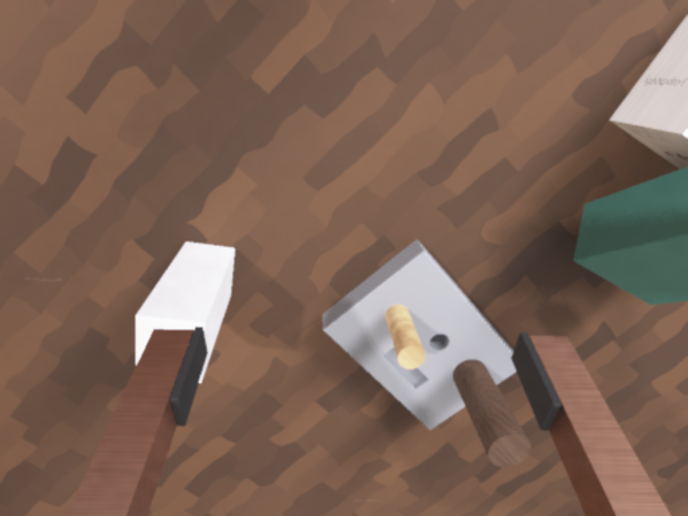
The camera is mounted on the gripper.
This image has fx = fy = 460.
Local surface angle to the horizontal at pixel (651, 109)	90 deg
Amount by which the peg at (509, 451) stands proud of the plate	54mm
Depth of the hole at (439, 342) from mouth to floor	8mm
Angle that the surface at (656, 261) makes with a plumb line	39 deg
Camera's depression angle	66 deg
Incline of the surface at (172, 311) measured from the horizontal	90 deg
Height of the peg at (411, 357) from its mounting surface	36mm
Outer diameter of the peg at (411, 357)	12mm
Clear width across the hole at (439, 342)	10mm
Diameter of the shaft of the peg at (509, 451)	19mm
